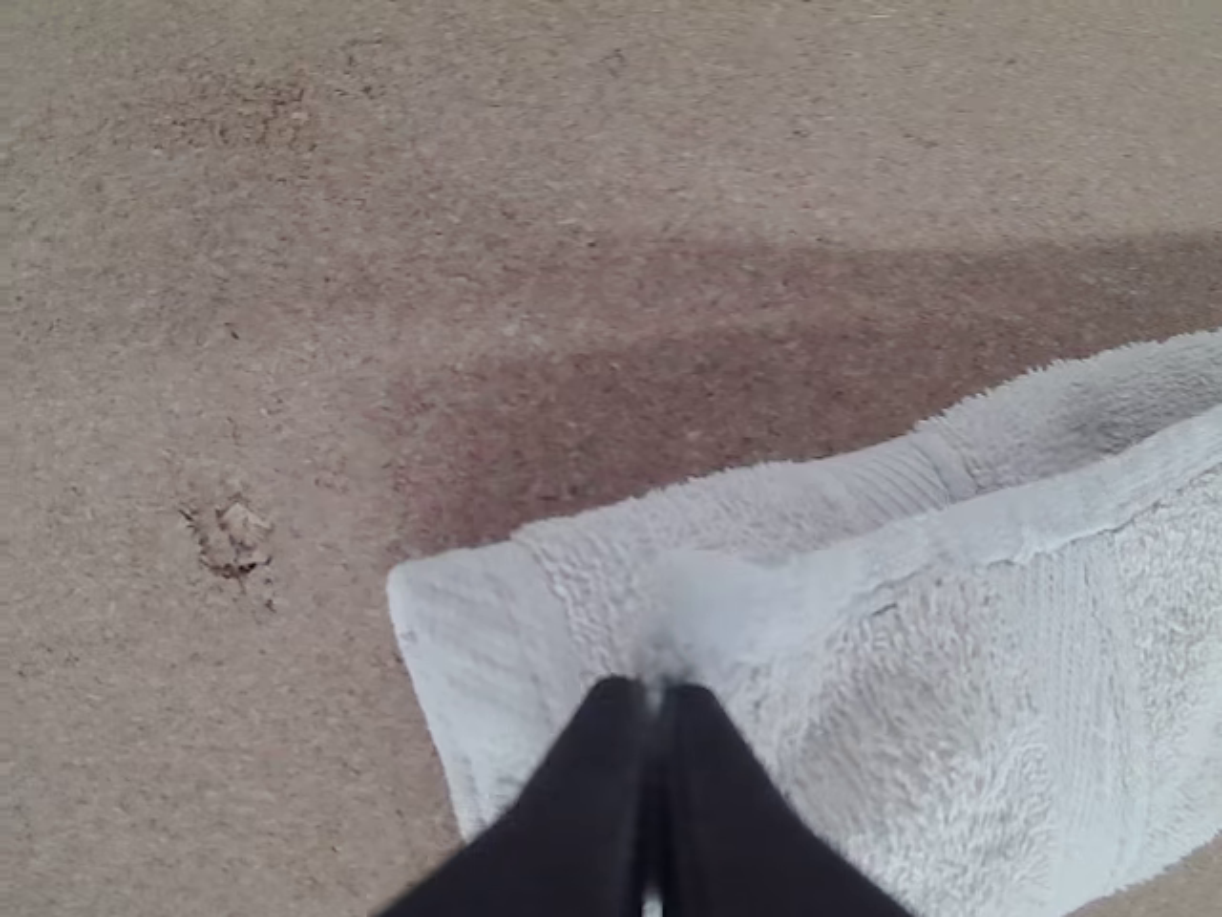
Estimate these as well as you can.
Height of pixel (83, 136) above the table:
0 mm
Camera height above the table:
162 mm
